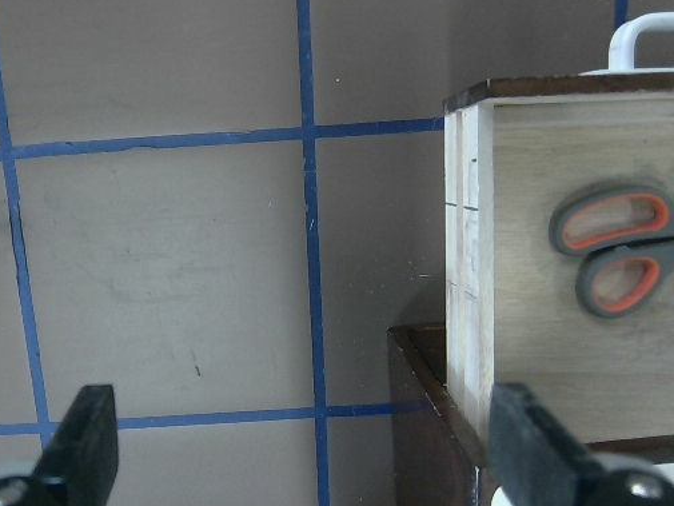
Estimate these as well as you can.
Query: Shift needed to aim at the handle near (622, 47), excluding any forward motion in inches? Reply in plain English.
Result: Relative to where the gripper currently aims, the handle near (622, 47) lies 7.1 inches right and 4.0 inches up.
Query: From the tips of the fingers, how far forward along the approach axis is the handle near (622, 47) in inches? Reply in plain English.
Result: Measured along the approach axis, the fingertips are short of the handle near (622, 47) by 8.0 inches.
